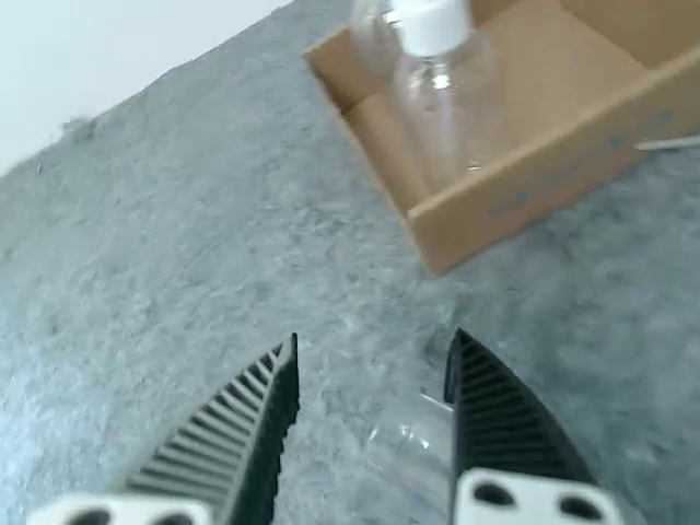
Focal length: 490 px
Input: Tell me the distance between the camera and the spot at (19, 86). (Unit: centimeters) Answer in a sentence.
Output: It's about 44.2 centimetres away.
Input: For this image, determine the depth of the spot at (524, 361). (Unit: centimeters) Tell me briefly.
Output: About 20.7 centimetres from the camera.
Input: Is the spot at (679, 455) less than 12 centimetres from the camera?
Output: No
Input: Could you estimate how far the spot at (362, 442) is from the camera in centimeters? Tell me briefly.
Output: Around 21.7 centimetres.
Input: Has the spot at (584, 255) got more than 13 centimetres of space between it and the camera?
Output: Yes
Input: I'd like the distance from the camera to the spot at (143, 33). (Unit: centimeters) Tell me briefly.
Output: Roughly 43.4 centimetres.
Input: Estimate how far from the lens the spot at (4, 49) is. (Unit: centimeters) Answer in a sentence.
Output: I'd estimate 41.3 centimetres.
